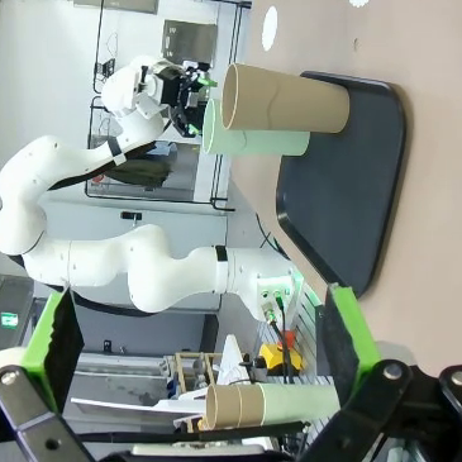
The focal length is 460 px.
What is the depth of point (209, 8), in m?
4.12
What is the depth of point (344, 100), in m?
0.57
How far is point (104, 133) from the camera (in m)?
4.30
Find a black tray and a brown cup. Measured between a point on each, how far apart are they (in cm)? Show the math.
Black tray: pixel (336, 191), depth ~ 60.1 cm
Brown cup: pixel (262, 99), depth ~ 54.6 cm
Offset in the image plane ~ 15.8 cm
Depth offset = 60.1 - 54.6 = 5.5 cm
Straight-line distance = sqrt(offset in the image plane**2 + depth offset**2) = sqrt(15.8**2 + 5.5**2) = 16.7 cm
